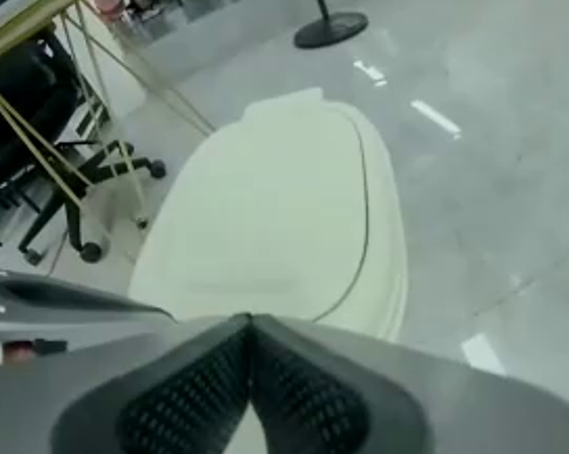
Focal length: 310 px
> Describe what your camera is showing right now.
A white object with a rounded lid like a toilet seat cover stands in front of the gripper, with a black wheeled chair base and thin yellow bars on the left and a round black stand base at the top.
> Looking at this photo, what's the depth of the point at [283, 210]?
24.6 centimetres.
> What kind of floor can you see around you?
The floor is smooth, shiny and grey.
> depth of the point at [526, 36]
88.9 centimetres.
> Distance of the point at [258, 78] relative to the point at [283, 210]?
133.1 centimetres.
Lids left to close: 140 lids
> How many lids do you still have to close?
140 lids
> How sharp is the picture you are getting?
It is rather soft and blurry, with little fine detail.
